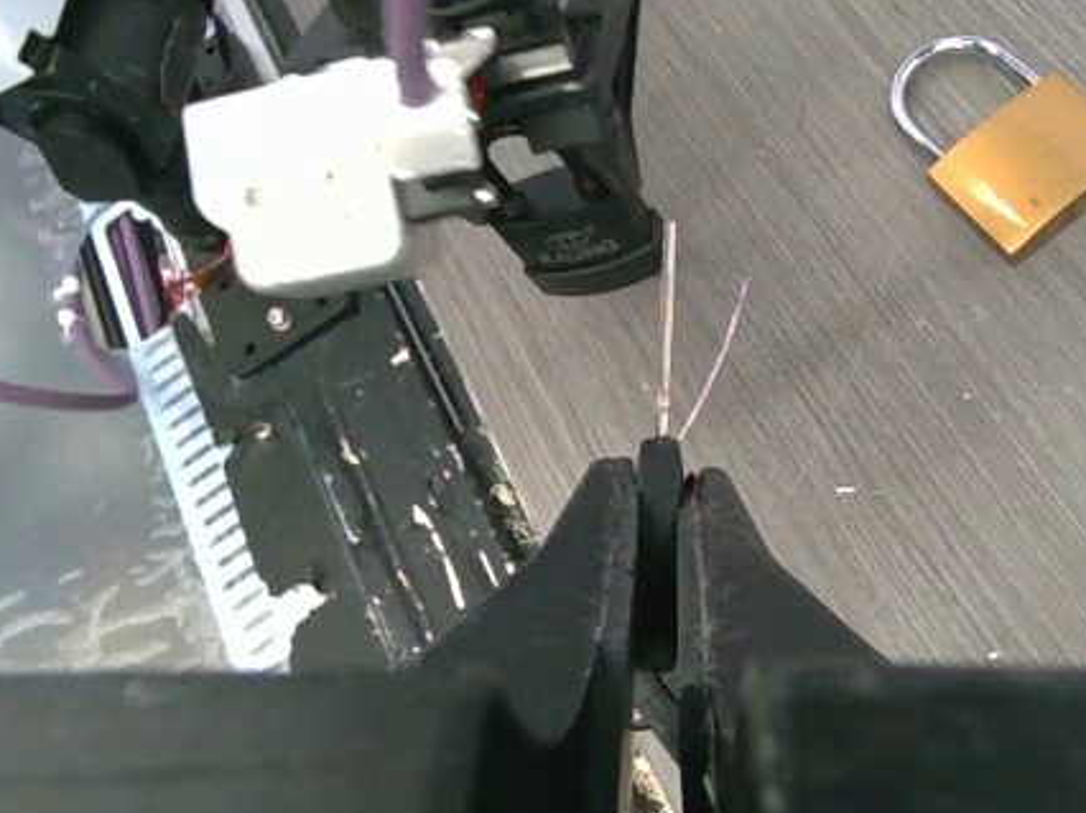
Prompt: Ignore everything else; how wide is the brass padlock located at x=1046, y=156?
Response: 0.064 m

